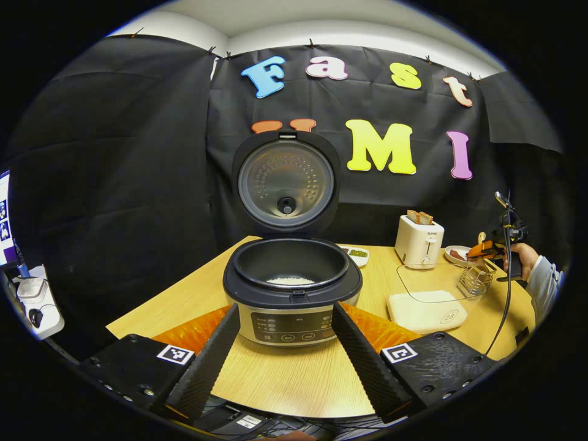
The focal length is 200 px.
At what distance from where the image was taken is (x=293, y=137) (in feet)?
1.091

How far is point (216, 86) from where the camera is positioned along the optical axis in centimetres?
81.9

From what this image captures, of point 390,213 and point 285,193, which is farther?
point 390,213

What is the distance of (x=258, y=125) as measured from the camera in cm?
87.0

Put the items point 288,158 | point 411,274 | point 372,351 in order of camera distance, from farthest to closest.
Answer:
point 411,274 → point 288,158 → point 372,351

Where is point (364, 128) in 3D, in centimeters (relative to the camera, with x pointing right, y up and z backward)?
(34.1, 50.4, -79.6)

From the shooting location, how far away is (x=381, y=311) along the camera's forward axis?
35.1 cm

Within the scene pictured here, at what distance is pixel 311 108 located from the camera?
0.817 metres

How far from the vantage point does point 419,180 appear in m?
0.784

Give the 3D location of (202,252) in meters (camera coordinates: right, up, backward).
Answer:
(-0.481, -0.187, -0.932)

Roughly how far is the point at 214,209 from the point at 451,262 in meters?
1.138

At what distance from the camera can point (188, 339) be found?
7.9 centimetres

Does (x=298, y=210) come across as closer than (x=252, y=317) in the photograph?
No

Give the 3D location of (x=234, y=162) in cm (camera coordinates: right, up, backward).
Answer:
(-11.5, 12.8, -35.2)

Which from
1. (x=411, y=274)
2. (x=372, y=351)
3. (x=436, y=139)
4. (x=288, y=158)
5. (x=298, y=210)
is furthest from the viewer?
(x=436, y=139)

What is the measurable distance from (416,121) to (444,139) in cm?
18.4

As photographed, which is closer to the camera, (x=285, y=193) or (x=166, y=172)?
(x=285, y=193)

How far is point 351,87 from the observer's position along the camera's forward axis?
75.3 centimetres

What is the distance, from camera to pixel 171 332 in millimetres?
80

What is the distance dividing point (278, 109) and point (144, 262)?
105.1 centimetres

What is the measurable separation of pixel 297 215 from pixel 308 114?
0.722 meters

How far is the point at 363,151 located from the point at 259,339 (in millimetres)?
897

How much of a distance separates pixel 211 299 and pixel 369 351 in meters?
0.422
